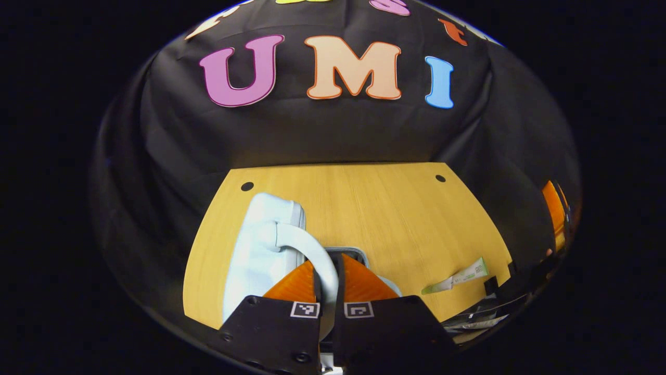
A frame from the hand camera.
Find the distance between the wooden table @ [395, 219] and the camera.
Answer:
around 18.8 inches
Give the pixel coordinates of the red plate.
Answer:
not in this picture
